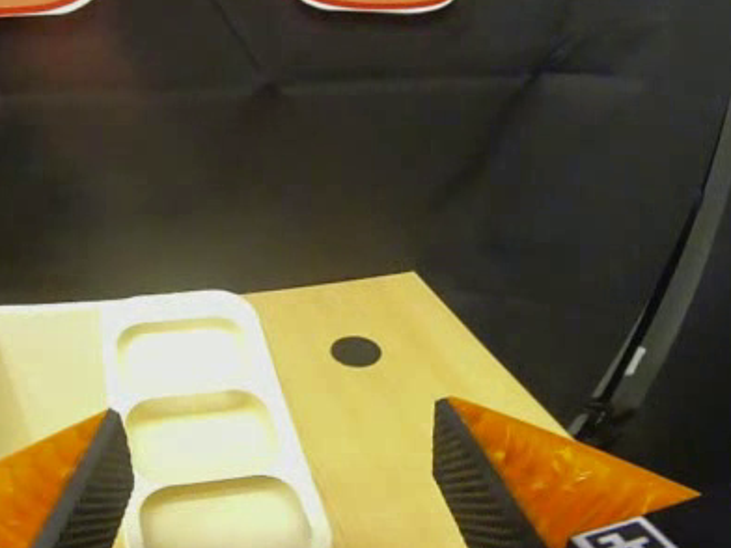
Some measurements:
Q1. which one is more distant pixel column 312, row 278 or pixel column 172, row 368
A1. Pixel column 312, row 278

Q2. Estimate depth: pixel column 534, row 155.
A2. Approx. 678 millimeters

Q3. Compute the norm of the vector from pixel column 409, row 252 to pixel column 172, row 368.
A3. Approx. 424 millimeters

Q4. depth from camera for pixel column 409, row 252
A4. Approx. 748 millimeters

Q5. what is distance of pixel column 586, row 258 to the camera
A5. Approx. 828 millimeters

Q6. Is it more than 1100 millimeters from the camera to pixel column 381, row 62? (yes/no)
A6. No

